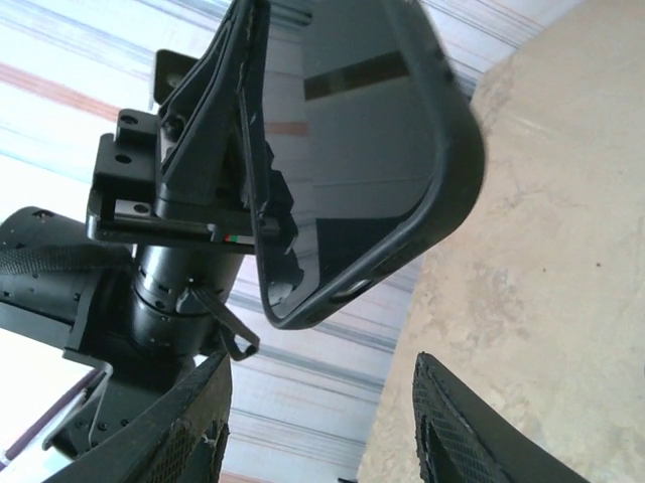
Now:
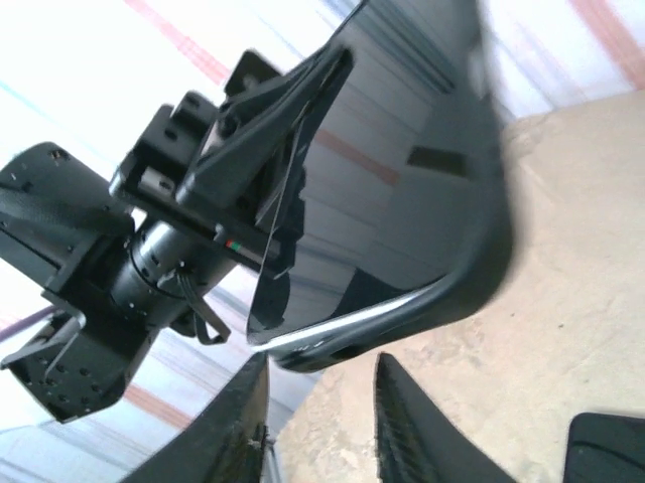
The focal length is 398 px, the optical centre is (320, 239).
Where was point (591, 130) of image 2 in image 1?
[558, 53]
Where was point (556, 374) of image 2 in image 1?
[612, 319]
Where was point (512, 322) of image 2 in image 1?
[546, 278]
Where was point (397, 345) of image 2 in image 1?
[442, 339]
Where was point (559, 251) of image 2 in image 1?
[569, 185]
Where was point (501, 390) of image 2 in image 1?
[560, 356]
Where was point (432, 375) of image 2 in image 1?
[485, 362]
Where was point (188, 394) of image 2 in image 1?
[256, 459]
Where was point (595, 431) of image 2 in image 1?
out of view
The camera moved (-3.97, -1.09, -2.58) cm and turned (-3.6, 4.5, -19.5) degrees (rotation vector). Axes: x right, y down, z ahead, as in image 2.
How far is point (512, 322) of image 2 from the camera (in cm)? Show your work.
Same point in image 1: (546, 278)
Lens distortion: small
Without the rotation = (546, 278) rotated by (3.6, -4.5, 19.5) degrees = (485, 317)
Shift in x = 485 - 512 = -27 px
Pixels from centre = 485 - 320 = 165 px
Depth = (focal length · move right - pixels from centre · move ahead) / shift = (398 · (-3.97) - 165 · (-2.58)) / (-27) = (-1580.06 - (-425.7)) / (-27) = -1154.36 / (-27) = 42.8 cm
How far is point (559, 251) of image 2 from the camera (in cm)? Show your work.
Same point in image 1: (569, 185)
Lens distortion: small
Without the rotation = (569, 185) rotated by (3.6, -4.5, 19.5) degrees = (536, 241)
Shift in x = 536 - 559 = -23 px
Pixels from centre = 536 - 320 = 216 px
Depth = (focal length · move right - pixels from centre · move ahead) / shift = (398 · (-3.97) - 216 · (-2.58)) / (-23) = (-1580.06 - (-557.28)) / (-23) = -1022.78 / (-23) = 44.5 cm
